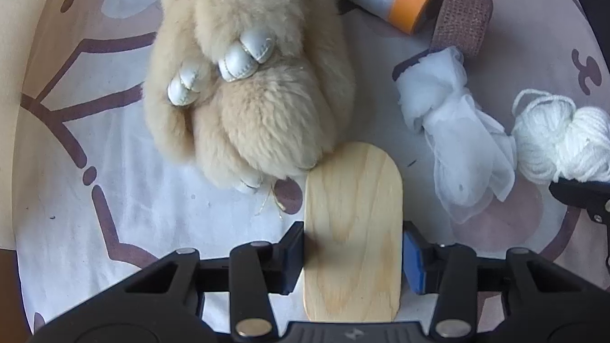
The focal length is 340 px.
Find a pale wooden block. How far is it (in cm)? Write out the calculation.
Pixel: (352, 232)
Edge pixels: (305, 231), (402, 233)
Size in the image = √((402 − 305)² + (233 − 231)²) = 97 px
Actual size ≈ 4.2 cm
Distance from the camera = focal length × actual size ÷ size in the image = 340 × 4.2 ÷ 97 = 14.7 cm
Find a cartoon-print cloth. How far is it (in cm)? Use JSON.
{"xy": [127, 205], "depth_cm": 17.3}
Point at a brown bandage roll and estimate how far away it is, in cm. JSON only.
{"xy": [463, 20], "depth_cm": 16.2}
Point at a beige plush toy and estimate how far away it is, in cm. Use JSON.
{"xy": [245, 46], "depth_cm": 12.3}
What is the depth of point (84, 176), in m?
0.176
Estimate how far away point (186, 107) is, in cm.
14.2
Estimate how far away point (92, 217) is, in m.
0.170
